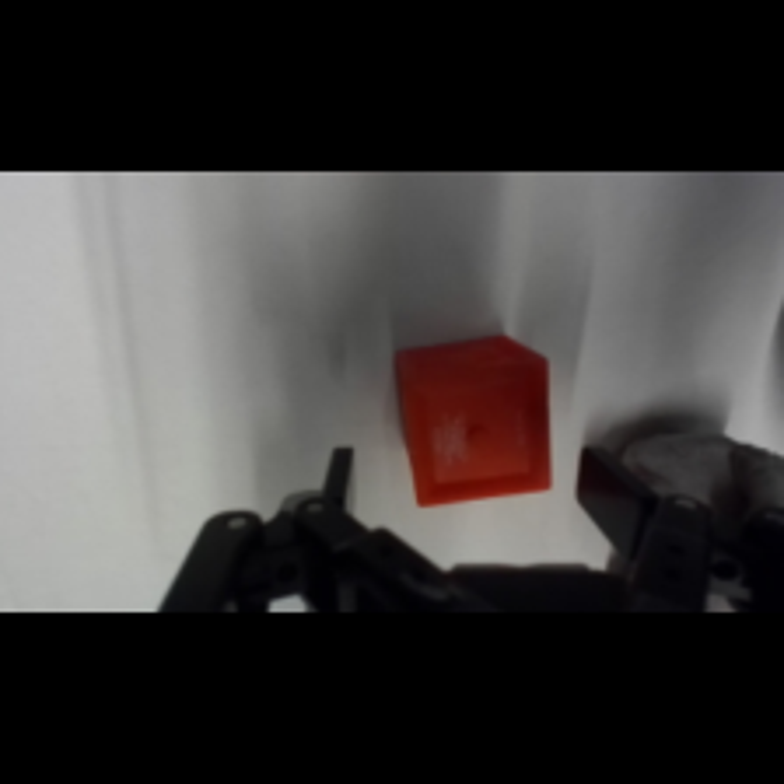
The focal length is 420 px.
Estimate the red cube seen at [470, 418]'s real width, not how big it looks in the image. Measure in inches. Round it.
approx. 2 inches
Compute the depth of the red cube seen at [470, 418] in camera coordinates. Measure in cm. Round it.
approx. 16 centimetres
